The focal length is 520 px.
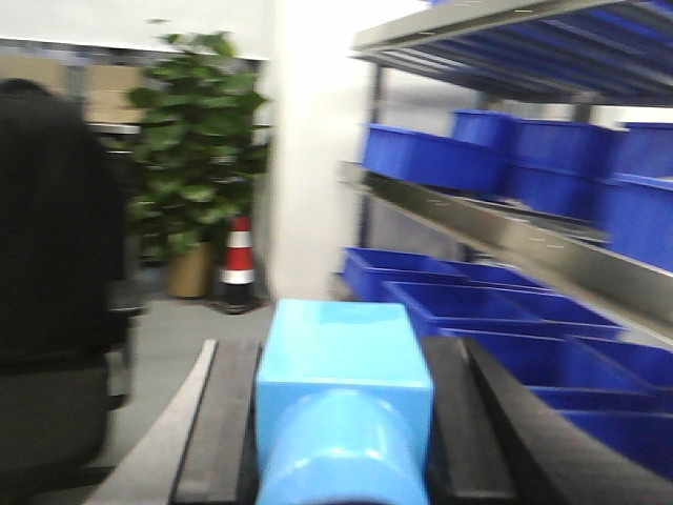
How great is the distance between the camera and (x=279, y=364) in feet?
0.299

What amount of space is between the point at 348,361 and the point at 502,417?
27 mm

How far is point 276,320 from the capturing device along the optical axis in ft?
0.356

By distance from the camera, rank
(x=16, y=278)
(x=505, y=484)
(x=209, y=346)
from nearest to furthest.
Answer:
(x=505, y=484), (x=209, y=346), (x=16, y=278)

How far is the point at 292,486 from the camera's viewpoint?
7.4 centimetres

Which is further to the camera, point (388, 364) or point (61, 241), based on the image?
point (61, 241)

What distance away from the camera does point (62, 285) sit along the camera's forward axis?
104.7 centimetres

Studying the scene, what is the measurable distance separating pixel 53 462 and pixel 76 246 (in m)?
0.417

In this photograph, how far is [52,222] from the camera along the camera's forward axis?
105.2 cm

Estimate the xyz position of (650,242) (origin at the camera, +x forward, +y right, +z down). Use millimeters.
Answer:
(983, 590, 13)

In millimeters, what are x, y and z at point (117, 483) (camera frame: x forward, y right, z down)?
(71, -29, 33)

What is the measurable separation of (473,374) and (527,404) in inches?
0.51

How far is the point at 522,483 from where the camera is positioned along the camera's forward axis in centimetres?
7.5

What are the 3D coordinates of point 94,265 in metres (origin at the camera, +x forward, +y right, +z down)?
(1.054, -0.486, 0.061)

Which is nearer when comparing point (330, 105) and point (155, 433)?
point (155, 433)

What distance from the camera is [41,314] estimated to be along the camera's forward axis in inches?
40.89

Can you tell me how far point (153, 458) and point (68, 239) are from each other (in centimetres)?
110.0

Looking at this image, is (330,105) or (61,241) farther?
(330,105)

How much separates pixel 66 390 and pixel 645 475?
1.146m

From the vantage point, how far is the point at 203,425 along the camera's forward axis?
0.277ft

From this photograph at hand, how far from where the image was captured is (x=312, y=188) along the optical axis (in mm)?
2036

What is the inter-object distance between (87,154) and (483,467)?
1.127 meters

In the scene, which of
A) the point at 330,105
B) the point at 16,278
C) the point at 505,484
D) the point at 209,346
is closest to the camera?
the point at 505,484
